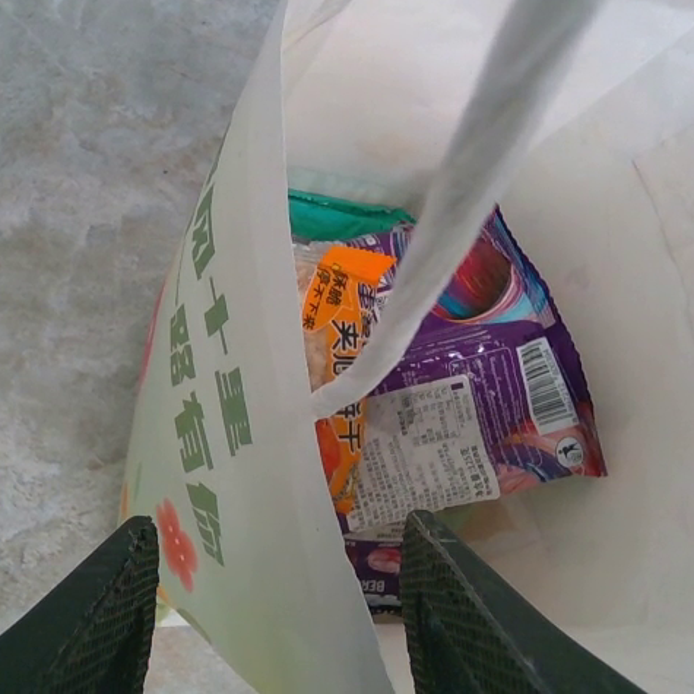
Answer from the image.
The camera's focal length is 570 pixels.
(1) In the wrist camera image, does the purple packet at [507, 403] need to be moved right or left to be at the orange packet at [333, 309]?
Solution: left
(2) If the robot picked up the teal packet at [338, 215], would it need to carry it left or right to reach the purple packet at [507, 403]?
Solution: right
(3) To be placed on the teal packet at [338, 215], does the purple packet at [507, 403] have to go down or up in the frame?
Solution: up
